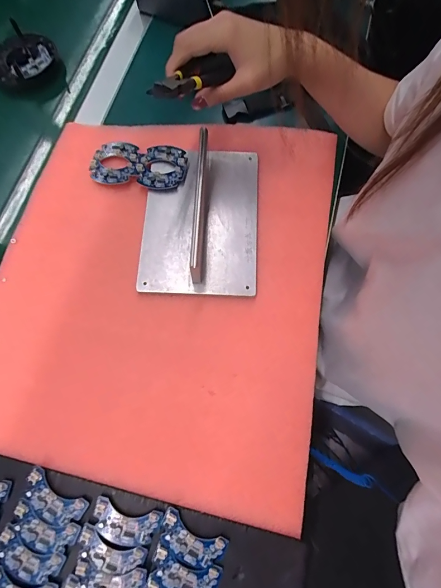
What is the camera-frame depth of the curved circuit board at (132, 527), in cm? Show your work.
Edges: (93, 510), (159, 527)
Physical size across the line of sight ~ 6.6 cm
Size in pixels = sqrt((159 - 93)**2 + (527 - 510)**2) = 68 px
Focal length ~ 330 px
Depth = focal length * physical size / size in pixels = 330 * 6.6 / 68 = 32.0 cm
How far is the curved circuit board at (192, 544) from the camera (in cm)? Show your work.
Edges: (162, 522), (222, 556)
Physical size across the line of sight ~ 6.6 cm
Size in pixels = sqrt((222 - 162)**2 + (556 - 522)**2) = 69 px
Depth = focal length * physical size / size in pixels = 330 * 6.6 / 69 = 31.6 cm
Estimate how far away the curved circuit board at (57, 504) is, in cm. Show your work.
Edges: (27, 477), (82, 516)
Physical size across the line of sight ~ 6.6 cm
Size in pixels = sqrt((82 - 27)**2 + (516 - 477)**2) = 67 px
Depth = focal length * physical size / size in pixels = 330 * 6.6 / 67 = 32.5 cm
